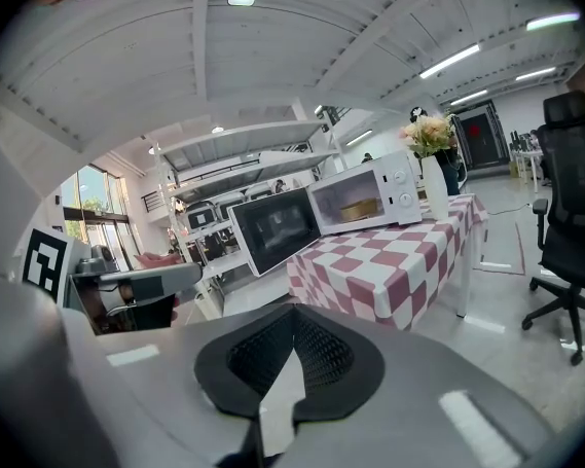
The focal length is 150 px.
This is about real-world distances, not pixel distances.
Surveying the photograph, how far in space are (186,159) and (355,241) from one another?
6.130ft

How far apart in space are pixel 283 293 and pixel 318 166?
184.8 centimetres

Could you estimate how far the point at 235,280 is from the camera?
6.697 ft

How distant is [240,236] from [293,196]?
0.889ft

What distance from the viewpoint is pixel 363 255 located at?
0.401 metres

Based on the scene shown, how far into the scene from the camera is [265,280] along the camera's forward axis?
203.5cm

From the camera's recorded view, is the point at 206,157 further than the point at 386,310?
Yes

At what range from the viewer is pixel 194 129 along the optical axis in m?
2.550

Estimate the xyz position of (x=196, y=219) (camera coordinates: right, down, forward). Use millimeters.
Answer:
(-889, -131, 1316)

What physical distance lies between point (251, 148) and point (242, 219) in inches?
69.40

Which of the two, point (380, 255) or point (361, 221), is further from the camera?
point (361, 221)

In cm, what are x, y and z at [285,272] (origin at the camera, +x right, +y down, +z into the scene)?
(-10.0, 52.3, 209.7)

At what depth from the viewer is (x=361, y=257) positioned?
0.393m

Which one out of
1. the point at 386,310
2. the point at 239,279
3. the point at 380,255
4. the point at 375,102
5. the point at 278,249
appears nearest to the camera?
the point at 386,310

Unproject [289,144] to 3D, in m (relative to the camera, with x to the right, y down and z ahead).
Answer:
(-0.051, -1.325, 2.108)

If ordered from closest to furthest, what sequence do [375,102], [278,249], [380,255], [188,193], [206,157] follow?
[380,255] → [278,249] → [188,193] → [206,157] → [375,102]

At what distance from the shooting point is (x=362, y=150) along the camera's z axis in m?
4.351

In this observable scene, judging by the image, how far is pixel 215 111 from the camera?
1.705 meters

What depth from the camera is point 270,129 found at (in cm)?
148.1

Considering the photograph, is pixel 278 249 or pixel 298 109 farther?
pixel 298 109

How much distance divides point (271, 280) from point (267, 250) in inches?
61.87

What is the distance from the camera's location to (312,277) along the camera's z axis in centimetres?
57.2

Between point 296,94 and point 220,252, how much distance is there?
2.895m
